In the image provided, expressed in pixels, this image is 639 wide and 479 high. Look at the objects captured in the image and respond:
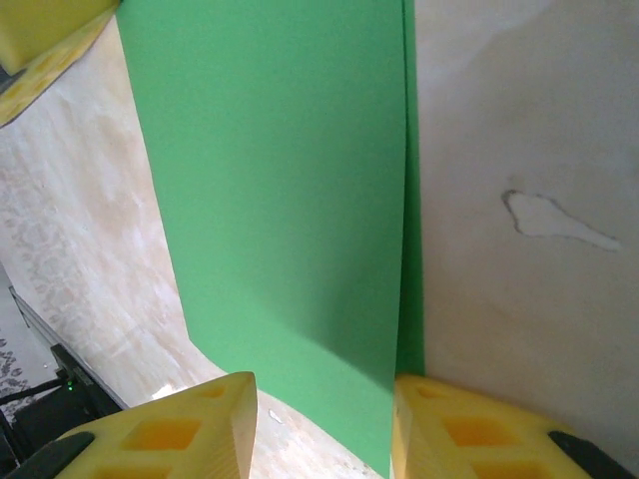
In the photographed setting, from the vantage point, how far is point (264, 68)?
0.282 ft

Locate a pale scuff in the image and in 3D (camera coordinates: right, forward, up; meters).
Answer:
(554, 220), at (0.035, 0.059, 0.004)

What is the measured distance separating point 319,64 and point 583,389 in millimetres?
75

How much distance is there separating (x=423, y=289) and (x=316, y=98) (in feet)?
0.15

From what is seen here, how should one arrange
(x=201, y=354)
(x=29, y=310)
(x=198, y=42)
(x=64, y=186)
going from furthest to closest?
(x=29, y=310), (x=64, y=186), (x=201, y=354), (x=198, y=42)

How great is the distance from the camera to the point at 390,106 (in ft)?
0.23

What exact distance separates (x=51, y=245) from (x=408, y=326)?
12.26 inches

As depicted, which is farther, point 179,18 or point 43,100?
point 43,100

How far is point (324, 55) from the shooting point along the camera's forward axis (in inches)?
2.93

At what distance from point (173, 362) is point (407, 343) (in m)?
0.16

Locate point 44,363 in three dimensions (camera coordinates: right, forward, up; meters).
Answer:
(-0.472, 0.665, -0.206)

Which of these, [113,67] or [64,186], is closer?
[113,67]

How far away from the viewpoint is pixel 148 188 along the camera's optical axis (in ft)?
0.48

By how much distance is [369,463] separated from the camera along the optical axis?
0.12m

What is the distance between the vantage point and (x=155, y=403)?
0.243ft

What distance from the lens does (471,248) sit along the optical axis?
2.74 inches

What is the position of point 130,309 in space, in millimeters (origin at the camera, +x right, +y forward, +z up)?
(-108, 223, -38)

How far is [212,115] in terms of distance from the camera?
4.11 inches
